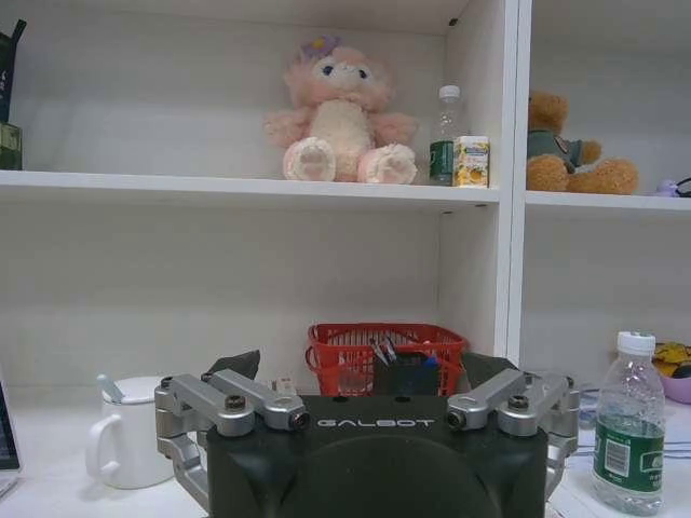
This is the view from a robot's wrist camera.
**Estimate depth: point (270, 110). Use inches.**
Somewhere near 30.5 in.

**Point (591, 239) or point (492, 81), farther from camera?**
My answer is point (591, 239).

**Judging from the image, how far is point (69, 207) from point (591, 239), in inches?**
Just about 39.3 in.

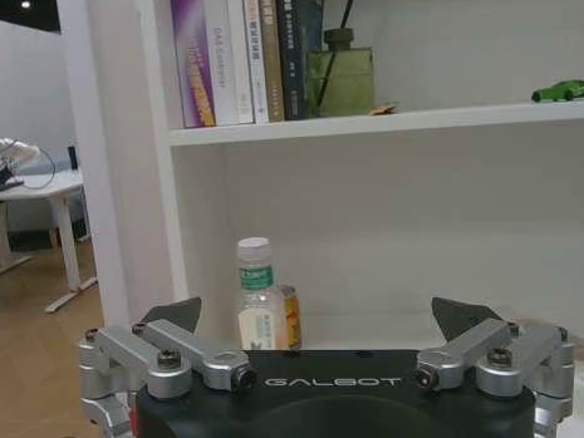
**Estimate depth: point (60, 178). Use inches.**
Somewhere near 137.3 in.

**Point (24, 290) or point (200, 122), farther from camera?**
My answer is point (24, 290).

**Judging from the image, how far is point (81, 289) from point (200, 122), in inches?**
Just about 116.2 in.

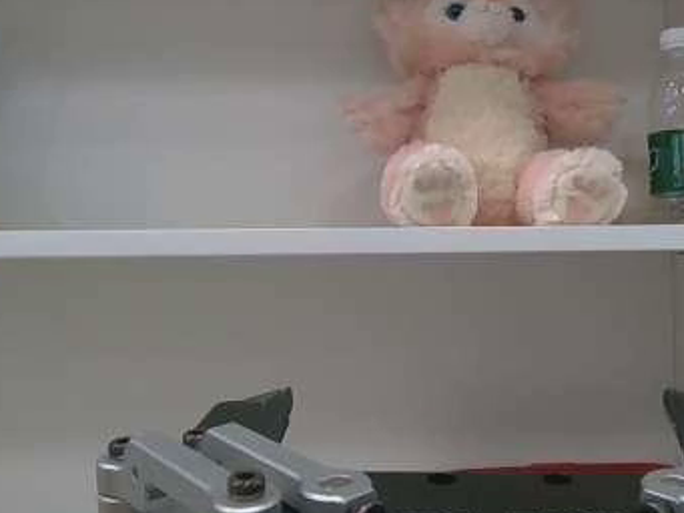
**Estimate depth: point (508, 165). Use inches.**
Somewhere near 25.0 in.

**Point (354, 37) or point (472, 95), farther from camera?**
My answer is point (354, 37).

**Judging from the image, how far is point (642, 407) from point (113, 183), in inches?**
Just about 22.9 in.

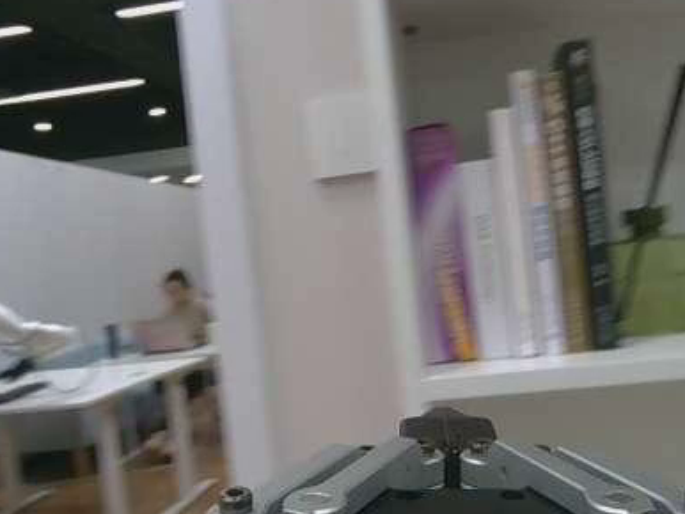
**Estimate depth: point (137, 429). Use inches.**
Somewhere near 180.1 in.

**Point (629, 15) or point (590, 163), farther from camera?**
My answer is point (629, 15).

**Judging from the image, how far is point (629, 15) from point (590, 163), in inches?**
Just about 10.1 in.

